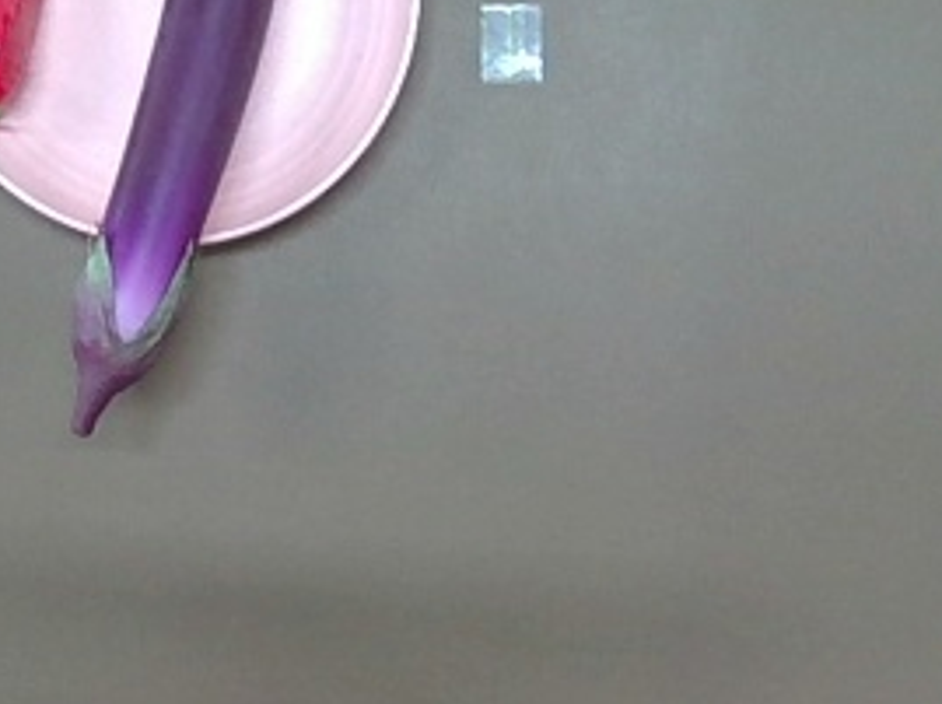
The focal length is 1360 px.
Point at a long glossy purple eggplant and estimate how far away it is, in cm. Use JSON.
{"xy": [204, 57], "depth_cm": 49.6}
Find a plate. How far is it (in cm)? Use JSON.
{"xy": [344, 15], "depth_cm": 53.4}
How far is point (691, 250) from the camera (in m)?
0.560
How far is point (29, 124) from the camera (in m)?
0.537
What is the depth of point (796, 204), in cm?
55.7
